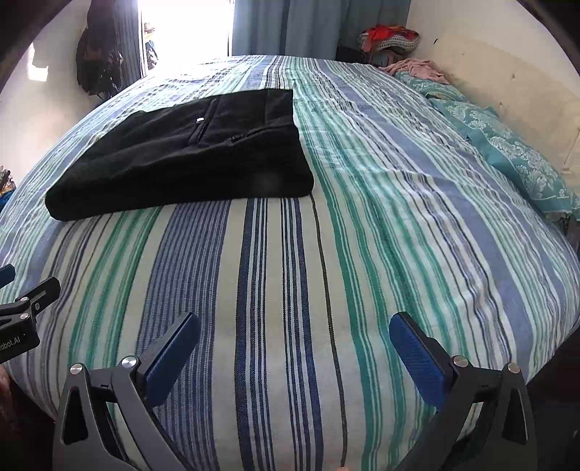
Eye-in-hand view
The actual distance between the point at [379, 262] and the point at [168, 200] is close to 0.192m.
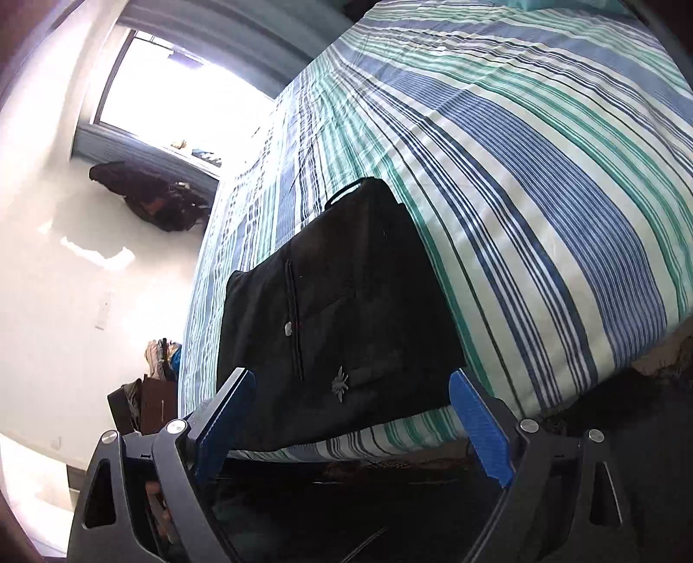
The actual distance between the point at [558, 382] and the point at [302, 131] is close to 0.737m.
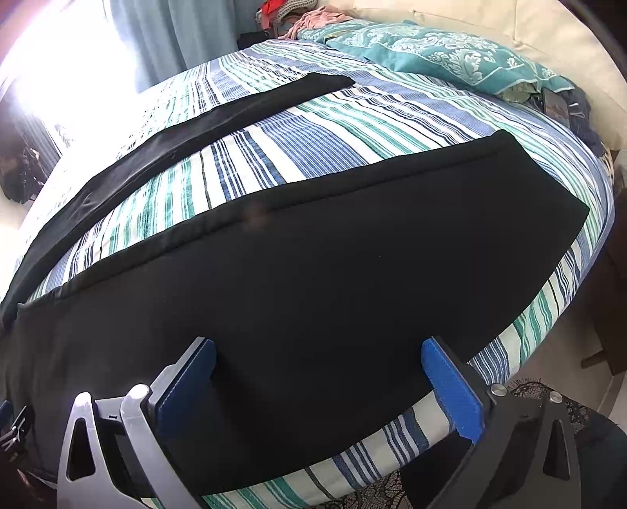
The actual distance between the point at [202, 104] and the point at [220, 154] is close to 0.339m.
